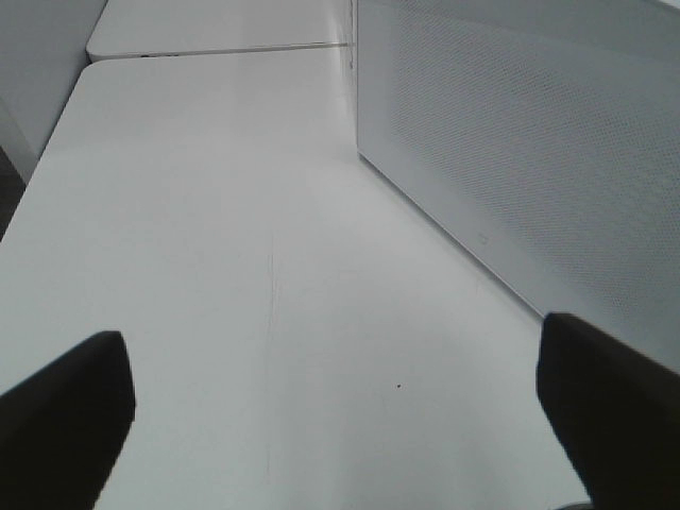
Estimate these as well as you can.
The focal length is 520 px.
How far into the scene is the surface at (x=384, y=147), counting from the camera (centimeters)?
Roughly 50.8 cm.
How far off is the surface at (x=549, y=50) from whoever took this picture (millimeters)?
About 301 mm from the camera.
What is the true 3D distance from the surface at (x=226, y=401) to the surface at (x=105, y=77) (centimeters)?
Around 49.8 cm.
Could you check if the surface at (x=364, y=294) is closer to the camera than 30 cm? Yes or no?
no
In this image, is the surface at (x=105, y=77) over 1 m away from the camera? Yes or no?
no
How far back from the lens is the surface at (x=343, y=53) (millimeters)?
The surface at (x=343, y=53) sits about 701 mm away.
